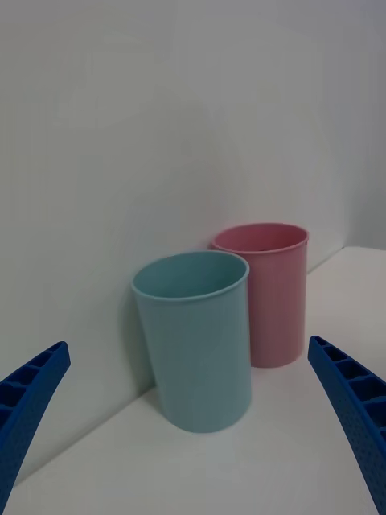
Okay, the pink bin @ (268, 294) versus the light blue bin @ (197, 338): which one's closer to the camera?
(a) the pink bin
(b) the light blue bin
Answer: b
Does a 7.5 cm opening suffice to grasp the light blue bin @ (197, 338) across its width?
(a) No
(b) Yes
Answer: a
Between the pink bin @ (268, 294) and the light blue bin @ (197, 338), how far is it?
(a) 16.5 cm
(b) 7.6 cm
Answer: a
